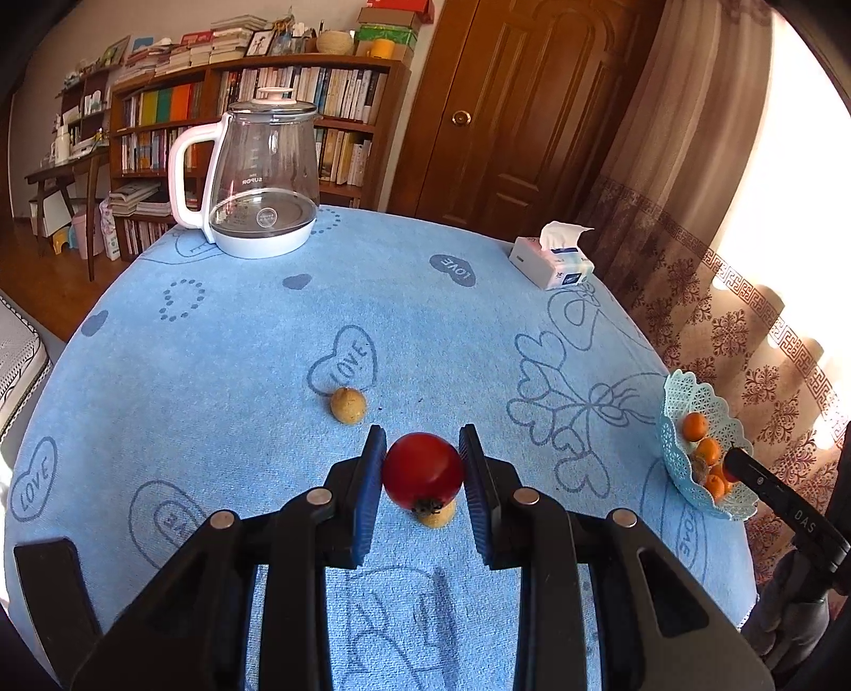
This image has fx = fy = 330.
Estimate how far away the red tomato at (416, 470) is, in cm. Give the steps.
True size: about 2.7 cm
Edge pixels: (386, 455), (458, 491)
Size in the image = sqrt((458 - 386)^2 + (491 - 455)^2) = 80 px
Depth = focal length * true size / size in the image = 330 * 2.7 / 80 = 11.1 cm
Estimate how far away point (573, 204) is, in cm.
122.6
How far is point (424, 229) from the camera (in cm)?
51.5
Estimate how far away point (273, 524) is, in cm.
6.4
